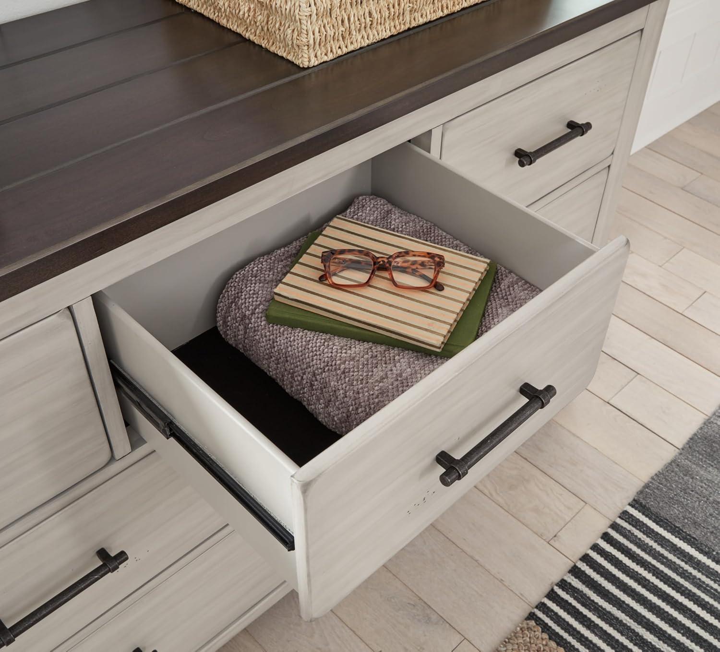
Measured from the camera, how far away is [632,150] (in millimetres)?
2188

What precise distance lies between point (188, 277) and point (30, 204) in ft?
0.93

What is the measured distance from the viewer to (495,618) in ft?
3.78

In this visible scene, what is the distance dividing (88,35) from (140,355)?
0.48 metres

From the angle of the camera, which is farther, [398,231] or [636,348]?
[636,348]

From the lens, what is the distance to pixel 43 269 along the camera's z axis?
0.60 meters

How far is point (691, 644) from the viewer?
112 centimetres

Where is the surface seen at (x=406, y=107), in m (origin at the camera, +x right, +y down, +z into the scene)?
(0.05, -0.24, 0.82)

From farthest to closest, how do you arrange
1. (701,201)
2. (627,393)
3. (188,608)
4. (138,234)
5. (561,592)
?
(701,201) > (627,393) > (561,592) > (188,608) > (138,234)

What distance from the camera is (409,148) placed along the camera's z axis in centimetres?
97

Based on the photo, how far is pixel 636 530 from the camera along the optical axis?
49.6 inches

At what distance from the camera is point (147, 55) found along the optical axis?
2.93 feet

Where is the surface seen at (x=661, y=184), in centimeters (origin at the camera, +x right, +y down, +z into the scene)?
(82, -38, 206)

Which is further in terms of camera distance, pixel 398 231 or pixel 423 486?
pixel 398 231

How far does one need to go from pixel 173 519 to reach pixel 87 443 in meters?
0.19

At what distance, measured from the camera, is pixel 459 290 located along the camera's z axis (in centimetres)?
89

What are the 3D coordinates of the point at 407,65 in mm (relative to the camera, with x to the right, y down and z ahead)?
(54, -298, 871)

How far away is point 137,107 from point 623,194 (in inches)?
60.7

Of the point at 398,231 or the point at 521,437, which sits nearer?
the point at 521,437

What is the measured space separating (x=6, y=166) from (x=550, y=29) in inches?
26.4

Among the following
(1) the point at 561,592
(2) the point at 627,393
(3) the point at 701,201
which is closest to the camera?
(1) the point at 561,592

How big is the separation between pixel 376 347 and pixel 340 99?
0.27 meters

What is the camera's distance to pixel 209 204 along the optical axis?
69 cm
